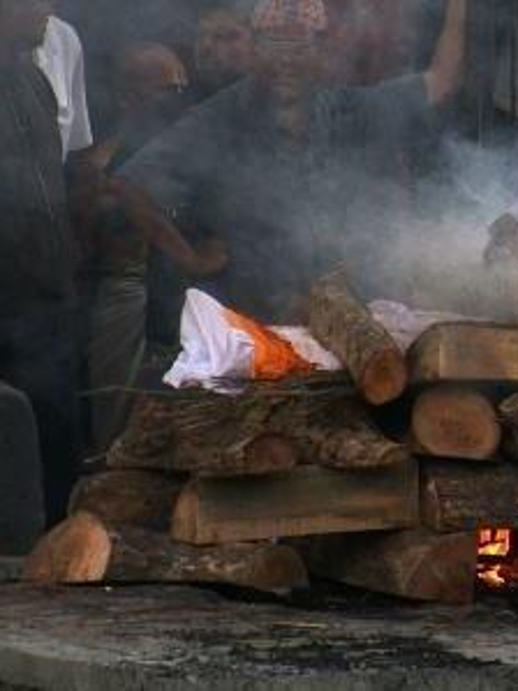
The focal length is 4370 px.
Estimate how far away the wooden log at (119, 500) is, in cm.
1316.2
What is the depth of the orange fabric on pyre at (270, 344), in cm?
1337.1
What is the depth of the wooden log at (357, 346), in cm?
1285.7
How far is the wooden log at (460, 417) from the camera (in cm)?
1280.8
